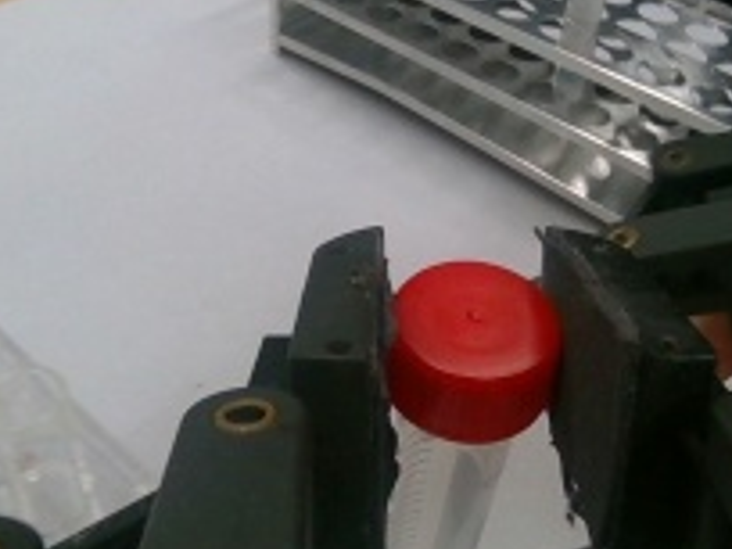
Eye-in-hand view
distance camera to point x=353, y=26 - 0.385 m.
distance camera to point x=633, y=296 - 0.085 m.
distance camera to point x=152, y=69 - 0.409 m.
distance camera to point x=730, y=116 - 0.289 m.
